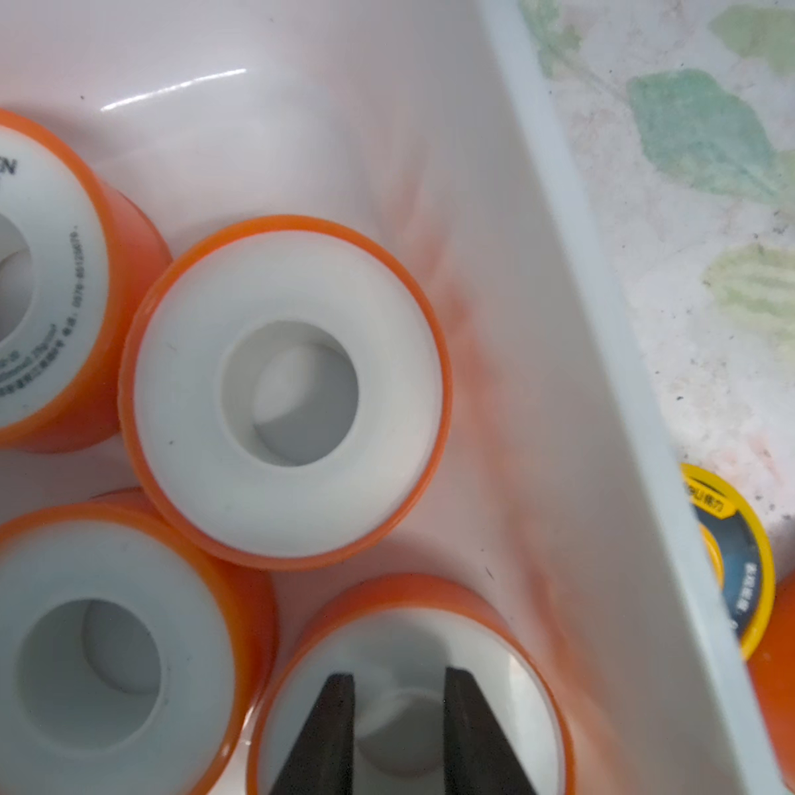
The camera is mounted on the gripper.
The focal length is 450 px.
[request] I'm aiming for the white shallow plastic storage box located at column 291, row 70: left or right from here?
A: right
B: left
[reply] B
[request] How far forward until the jaws are level with the white shallow plastic storage box?
A: 143 millimeters
B: 86 millimeters
[reply] B
